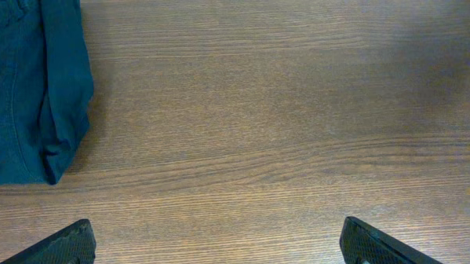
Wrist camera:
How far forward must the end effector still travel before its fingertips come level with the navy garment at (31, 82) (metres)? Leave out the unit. 0.195
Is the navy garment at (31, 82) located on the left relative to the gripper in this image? Yes
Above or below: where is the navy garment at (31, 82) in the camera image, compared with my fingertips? Above
